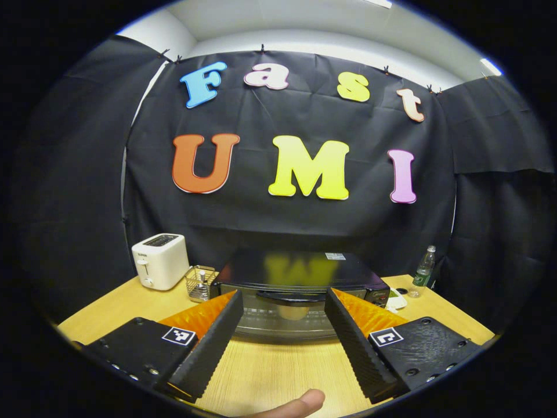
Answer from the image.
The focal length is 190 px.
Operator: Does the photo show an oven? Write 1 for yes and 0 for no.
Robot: 1
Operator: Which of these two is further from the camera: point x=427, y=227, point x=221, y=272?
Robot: Point x=427, y=227
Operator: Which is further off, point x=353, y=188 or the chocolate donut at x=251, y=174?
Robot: Not found
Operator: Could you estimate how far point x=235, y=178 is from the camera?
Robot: 706mm
